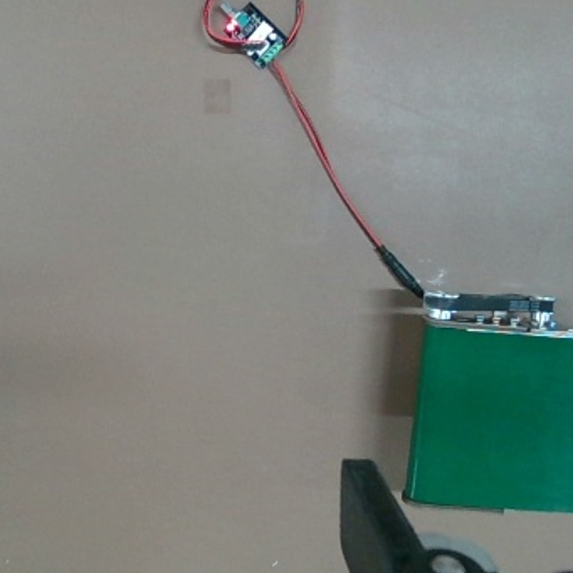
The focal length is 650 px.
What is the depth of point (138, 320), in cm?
59.3
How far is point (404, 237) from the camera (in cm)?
59.1
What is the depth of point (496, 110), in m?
0.584
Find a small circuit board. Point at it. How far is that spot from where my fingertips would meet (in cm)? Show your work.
Where the fingertips would meet: at (152, 477), depth ≈ 16.4 cm
Small circuit board: at (246, 26), depth ≈ 56.8 cm
Forward = object depth − fingertip depth = 56.8 − 16.4 = 40.4 cm
Right of the fingertips ≈ 5.6 cm
Down from the fingertips ≈ -24.1 cm
Straight-line distance = √(forward² + right² + down²) = √(40.4² + 5.6² + (-24.1)²) = 47.4 cm
